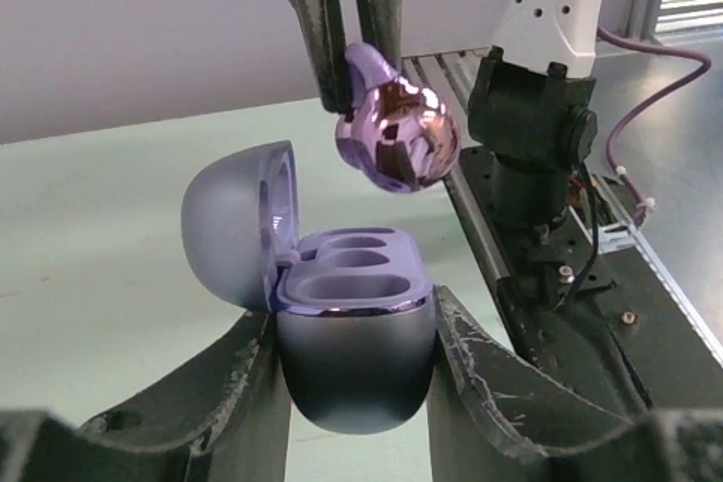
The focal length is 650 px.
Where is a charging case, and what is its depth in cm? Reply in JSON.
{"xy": [342, 284], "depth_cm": 11.0}
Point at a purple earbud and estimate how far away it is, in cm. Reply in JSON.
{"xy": [401, 132], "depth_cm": 10.4}
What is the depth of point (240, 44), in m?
0.742
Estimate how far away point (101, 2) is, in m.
0.685
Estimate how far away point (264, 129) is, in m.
0.695
